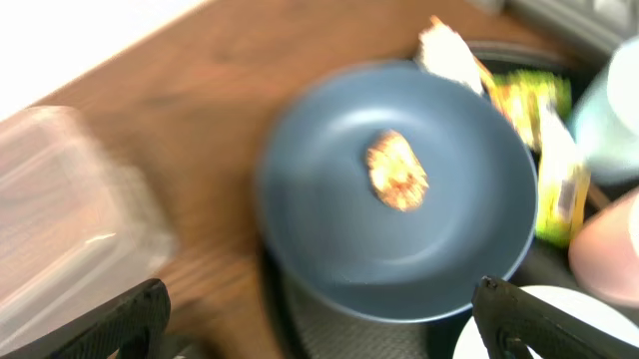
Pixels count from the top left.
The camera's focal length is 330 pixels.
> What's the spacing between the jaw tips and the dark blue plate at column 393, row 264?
That's about 175 mm.
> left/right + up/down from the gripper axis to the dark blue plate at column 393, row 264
It's 57 mm right and 102 mm down.
